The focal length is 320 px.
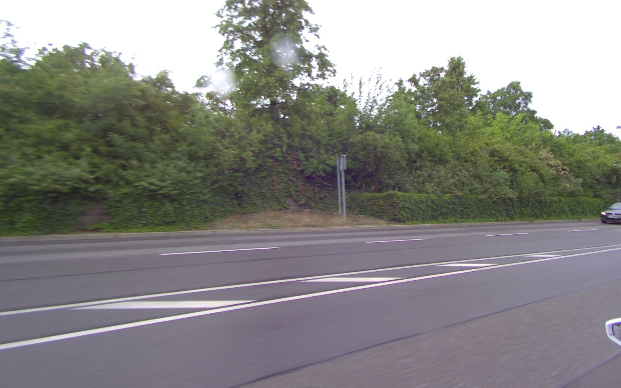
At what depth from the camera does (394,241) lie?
10.1m

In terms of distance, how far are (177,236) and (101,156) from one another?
153 inches

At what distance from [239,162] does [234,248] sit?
22.4 feet

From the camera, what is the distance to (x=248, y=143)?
48.8ft

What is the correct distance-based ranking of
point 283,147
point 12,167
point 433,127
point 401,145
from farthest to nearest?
point 433,127, point 401,145, point 283,147, point 12,167

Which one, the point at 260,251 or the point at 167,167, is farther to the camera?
the point at 167,167

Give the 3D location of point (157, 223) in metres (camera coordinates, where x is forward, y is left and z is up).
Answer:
(10.90, 5.31, -0.88)

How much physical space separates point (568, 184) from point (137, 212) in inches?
1092

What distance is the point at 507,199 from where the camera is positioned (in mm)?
19999

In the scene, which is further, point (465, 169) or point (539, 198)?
point (539, 198)

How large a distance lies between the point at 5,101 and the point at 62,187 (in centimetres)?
402

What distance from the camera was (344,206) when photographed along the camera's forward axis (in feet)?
53.8

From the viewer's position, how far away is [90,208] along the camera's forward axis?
10288mm

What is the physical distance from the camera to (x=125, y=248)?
7916 mm

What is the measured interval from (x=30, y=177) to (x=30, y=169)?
0.84ft

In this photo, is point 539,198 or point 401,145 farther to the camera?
point 539,198

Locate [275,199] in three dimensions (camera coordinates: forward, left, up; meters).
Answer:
(14.95, 1.74, -0.14)

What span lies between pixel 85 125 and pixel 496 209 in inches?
822

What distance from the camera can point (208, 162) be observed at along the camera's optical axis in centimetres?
1383

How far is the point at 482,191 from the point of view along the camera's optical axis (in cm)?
1935

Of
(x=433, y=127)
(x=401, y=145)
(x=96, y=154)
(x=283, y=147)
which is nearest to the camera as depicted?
(x=96, y=154)

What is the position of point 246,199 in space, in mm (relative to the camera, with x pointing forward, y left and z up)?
(14342, 2983, -139)

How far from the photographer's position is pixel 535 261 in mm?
7388
